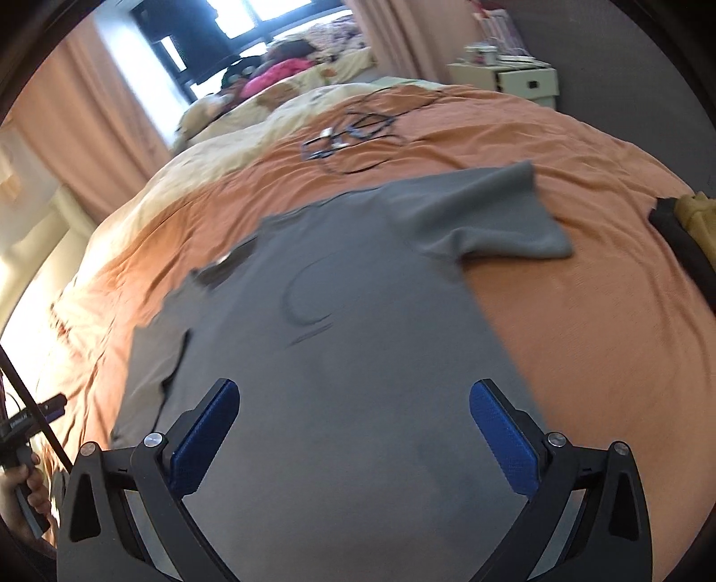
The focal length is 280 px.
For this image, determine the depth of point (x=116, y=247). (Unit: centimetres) 69.3 centimetres
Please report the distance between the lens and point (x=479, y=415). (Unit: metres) 0.101 metres
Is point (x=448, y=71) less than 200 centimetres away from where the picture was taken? Yes
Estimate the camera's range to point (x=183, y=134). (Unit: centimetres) 100.5 centimetres
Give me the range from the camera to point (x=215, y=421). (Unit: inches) 3.4 inches
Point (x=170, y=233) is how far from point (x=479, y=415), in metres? 0.828 metres
